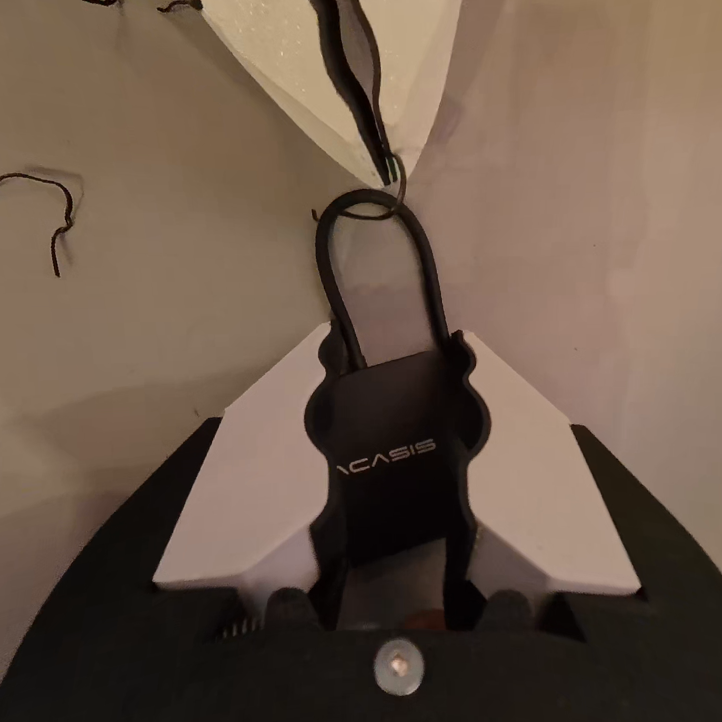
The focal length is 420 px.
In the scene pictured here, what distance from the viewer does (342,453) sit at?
140mm

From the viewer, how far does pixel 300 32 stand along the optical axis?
0.10 meters

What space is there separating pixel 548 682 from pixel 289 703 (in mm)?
29

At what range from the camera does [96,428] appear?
157mm

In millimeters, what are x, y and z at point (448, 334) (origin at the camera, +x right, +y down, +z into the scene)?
(33, -9, 150)

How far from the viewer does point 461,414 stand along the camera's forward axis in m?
0.11

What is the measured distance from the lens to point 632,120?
0.513 ft

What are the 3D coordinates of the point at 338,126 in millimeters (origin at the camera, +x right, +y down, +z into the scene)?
(-4, -59, 111)

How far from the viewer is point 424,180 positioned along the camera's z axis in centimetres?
16.0

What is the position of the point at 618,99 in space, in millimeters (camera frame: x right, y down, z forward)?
(100, -100, 158)

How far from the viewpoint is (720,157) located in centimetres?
15.3

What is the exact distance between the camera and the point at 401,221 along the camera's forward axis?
0.519 feet

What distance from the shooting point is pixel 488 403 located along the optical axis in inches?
3.77
